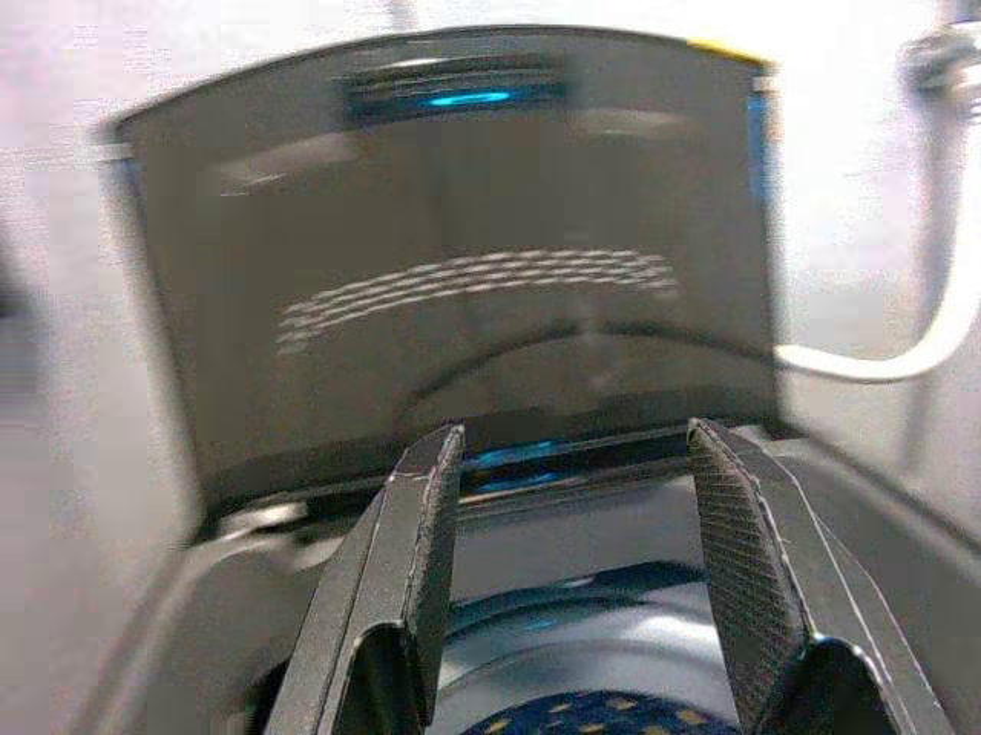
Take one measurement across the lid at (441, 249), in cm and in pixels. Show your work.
Physical size ≈ 40.4 cm
Edges: (160, 295), (761, 198)
Size in the image = √((761 − 160)² + (295 − 198)²) = 609 px
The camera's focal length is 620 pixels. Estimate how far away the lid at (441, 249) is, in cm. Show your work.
Depth = focal length × physical size / size in the image = 620 × 40.4 / 609 = 41.1 cm
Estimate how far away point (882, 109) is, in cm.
60.9
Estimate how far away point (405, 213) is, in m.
0.401
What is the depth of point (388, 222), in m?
0.401
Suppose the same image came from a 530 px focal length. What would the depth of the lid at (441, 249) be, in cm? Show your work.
Depth = focal length × physical size / size in the image = 530 × 40.4 / 609 = 35.2 cm
